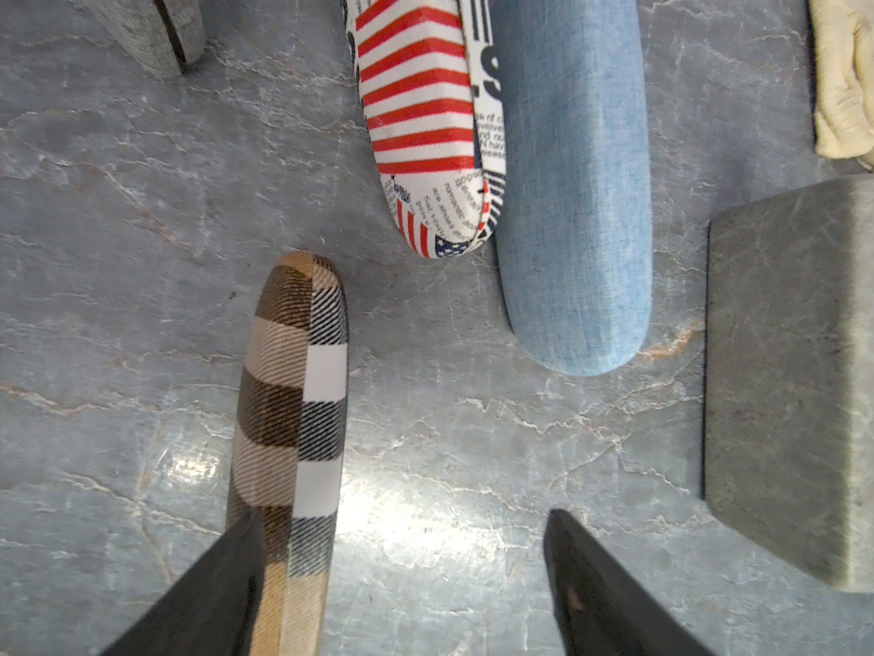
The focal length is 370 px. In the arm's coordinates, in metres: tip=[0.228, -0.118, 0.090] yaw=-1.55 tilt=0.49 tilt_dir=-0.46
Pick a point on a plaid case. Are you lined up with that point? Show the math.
Plaid case: pixel (292, 397)
Where the gripper would land: (354, 433)
Error right in the picture ≈ -0.026 m
Error up in the picture ≈ 0.031 m
Picture right, in the arm's axes = (cos(yaw), sin(yaw)) = (cos(-1.55), sin(-1.55)) = (0.021, -1.000)
Picture up, in the arm's axes = (-sin(yaw), cos(yaw)) = (1.000, 0.021)
Move = error right * picture right + error up * picture up = -0.026 * (0.021, -1.000) + 0.031 * (1.000, 0.021) = (0.030, 0.027) m
New position = tip + move = (0.228, -0.118) + (0.030, 0.027) = (0.258, -0.091) m
Distance to move = sqrt(0.030^2 + 0.027^2) = 0.040 m
Lined up (within 0.02 m)? 0.040 >= 0.02, so no
